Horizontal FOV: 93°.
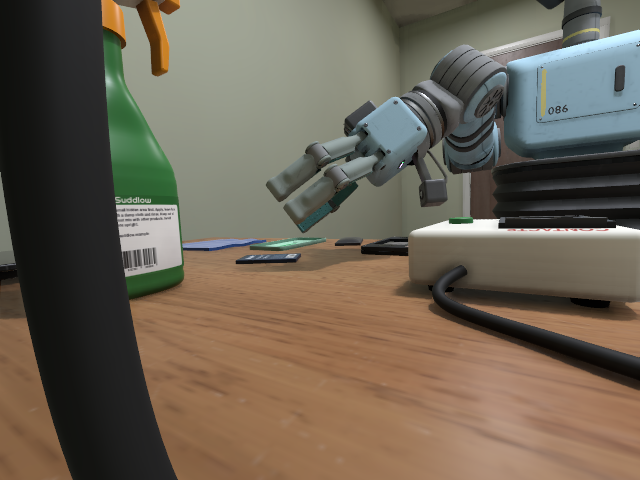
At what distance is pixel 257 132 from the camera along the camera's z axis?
121.1 cm

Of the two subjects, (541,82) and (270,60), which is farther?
(270,60)

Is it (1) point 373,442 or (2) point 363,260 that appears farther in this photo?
(2) point 363,260

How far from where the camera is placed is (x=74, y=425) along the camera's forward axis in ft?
0.068

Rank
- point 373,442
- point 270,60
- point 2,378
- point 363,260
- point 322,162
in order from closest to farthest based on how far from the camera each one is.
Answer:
point 373,442, point 2,378, point 322,162, point 363,260, point 270,60

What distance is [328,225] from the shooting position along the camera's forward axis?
1707 millimetres

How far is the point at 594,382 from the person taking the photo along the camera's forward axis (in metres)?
0.084

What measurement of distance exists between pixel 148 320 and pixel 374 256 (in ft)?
0.732

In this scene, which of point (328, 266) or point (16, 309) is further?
point (328, 266)

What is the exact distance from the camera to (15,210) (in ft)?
0.062

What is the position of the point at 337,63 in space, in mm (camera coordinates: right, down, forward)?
(102, -1028, 1771)

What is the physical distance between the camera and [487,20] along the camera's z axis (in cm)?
240.6

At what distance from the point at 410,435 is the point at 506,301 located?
0.384 feet

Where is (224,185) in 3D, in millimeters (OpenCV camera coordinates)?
(-337, -192, 1073)

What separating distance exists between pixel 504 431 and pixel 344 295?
11.5 centimetres

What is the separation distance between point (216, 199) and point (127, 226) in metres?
0.905

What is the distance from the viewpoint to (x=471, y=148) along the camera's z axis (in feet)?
1.368

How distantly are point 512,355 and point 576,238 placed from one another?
0.238ft

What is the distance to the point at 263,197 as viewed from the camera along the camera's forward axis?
4.088 feet

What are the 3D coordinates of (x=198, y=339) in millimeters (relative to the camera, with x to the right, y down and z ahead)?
(-50, 41, 124)

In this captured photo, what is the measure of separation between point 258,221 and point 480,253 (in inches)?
44.10

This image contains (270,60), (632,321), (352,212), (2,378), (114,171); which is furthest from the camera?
(352,212)

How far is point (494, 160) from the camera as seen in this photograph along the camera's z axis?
50.9 centimetres
